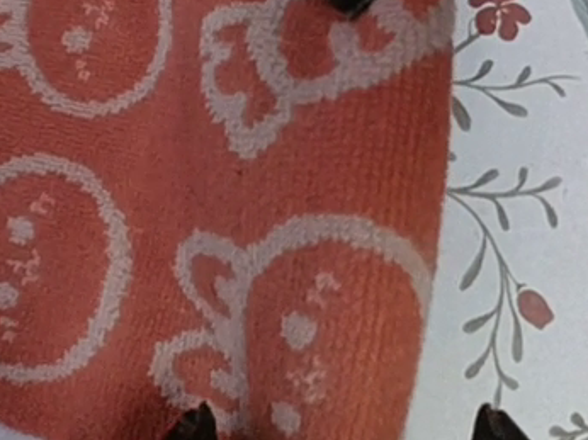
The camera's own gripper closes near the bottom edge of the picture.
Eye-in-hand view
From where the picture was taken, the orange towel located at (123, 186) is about 11.7 cm away.
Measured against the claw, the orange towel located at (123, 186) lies left.
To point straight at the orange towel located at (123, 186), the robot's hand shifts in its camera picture up.
